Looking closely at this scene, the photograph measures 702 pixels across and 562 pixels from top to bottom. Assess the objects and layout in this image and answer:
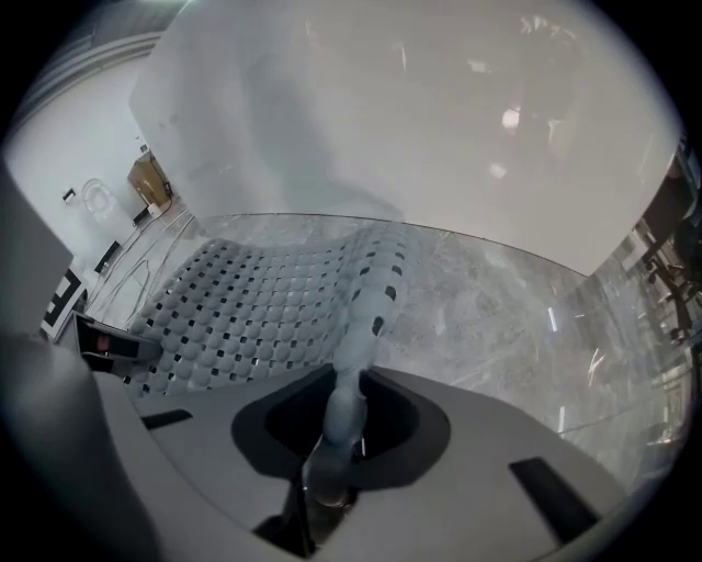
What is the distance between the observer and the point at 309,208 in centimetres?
33.9

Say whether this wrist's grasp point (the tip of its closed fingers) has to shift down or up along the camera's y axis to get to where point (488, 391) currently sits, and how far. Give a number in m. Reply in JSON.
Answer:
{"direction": "down", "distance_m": 0.073}

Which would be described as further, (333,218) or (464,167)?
(333,218)

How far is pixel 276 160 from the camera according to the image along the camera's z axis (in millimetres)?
263

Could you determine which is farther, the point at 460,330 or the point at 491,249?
the point at 491,249

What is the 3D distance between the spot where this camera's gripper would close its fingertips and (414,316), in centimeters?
12.8

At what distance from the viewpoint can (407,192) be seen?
0.823 feet

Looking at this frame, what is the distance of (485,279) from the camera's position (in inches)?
8.27

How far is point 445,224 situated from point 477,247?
7.0cm

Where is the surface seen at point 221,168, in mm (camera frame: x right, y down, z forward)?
(-315, -280, 297)

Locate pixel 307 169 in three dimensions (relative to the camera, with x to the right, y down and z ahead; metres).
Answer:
(-0.077, -0.209, 0.266)

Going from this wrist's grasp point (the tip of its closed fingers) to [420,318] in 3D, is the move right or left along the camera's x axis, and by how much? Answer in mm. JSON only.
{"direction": "right", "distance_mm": 96}

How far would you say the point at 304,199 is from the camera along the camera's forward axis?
324 millimetres

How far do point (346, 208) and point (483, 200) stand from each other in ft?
0.812

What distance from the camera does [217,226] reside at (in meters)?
0.420

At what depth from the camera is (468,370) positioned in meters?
0.154

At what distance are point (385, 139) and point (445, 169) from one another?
3.93 inches

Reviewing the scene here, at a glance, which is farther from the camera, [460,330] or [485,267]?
[485,267]

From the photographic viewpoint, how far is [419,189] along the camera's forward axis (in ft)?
0.785

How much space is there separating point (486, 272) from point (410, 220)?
160 mm

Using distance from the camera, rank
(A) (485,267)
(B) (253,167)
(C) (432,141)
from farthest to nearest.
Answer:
(B) (253,167)
(A) (485,267)
(C) (432,141)

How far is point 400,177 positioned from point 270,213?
12.80 inches

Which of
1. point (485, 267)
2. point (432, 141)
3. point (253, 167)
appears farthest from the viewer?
point (253, 167)

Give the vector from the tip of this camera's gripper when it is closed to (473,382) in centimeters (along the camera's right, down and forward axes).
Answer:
(14.9, 6.2, 4.0)

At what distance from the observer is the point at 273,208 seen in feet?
1.207

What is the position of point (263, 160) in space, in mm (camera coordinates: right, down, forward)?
(-172, -246, 267)

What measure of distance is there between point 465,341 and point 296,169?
38.8cm
